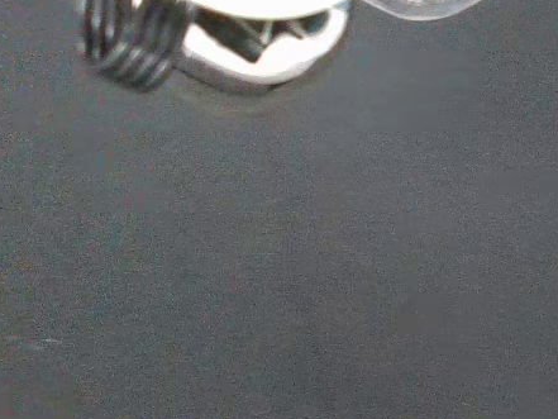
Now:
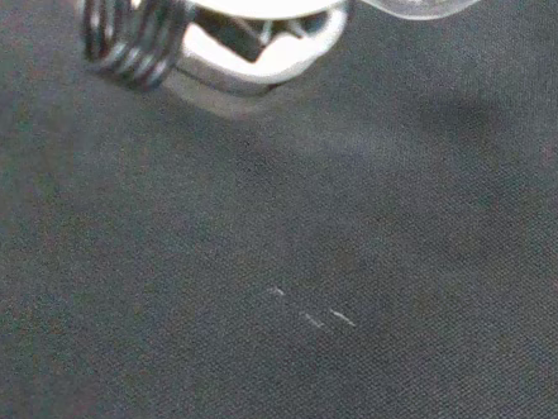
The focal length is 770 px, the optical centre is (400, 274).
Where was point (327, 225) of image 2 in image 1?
[38, 301]
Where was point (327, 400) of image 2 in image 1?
[56, 391]
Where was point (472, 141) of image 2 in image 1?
[117, 232]
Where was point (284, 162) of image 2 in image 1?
[6, 275]
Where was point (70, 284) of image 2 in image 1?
out of view
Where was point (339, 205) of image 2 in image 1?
[44, 288]
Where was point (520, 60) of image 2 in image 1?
[138, 179]
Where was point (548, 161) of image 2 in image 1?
[164, 230]
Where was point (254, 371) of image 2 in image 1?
[11, 388]
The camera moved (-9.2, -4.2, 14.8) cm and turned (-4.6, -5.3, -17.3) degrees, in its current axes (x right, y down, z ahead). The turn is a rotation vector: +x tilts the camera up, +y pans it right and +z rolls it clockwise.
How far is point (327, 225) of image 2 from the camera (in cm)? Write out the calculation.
Same point in image 1: (38, 301)
Lens distortion: small
Without the rotation = (38, 301) rotated by (4.6, 5.3, 17.3) degrees = (136, 145)
Shift in x = 136 - 327 = -191 px
Pixels from centre = 136 - 400 = -264 px
Depth = (focal length * move right - pixels from centre * move ahead) / shift = (770 * (-9.2) - (-264) * 14.8) / (-191) = (-7084 - (-3907.2)) / (-191) = -3176.8 / (-191) = 16.6 cm
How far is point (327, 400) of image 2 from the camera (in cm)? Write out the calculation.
Same point in image 1: (56, 391)
Lens distortion: small
Without the rotation = (56, 391) rotated by (4.6, 5.3, 17.3) degrees = (129, 234)
Shift in x = 129 - 327 = -198 px
Pixels from centre = 129 - 400 = -271 px
Depth = (focal length * move right - pixels from centre * move ahead) / shift = (770 * (-9.2) - (-271) * 14.8) / (-198) = (-7084 - (-4010.8)) / (-198) = -3073.2 / (-198) = 15.5 cm
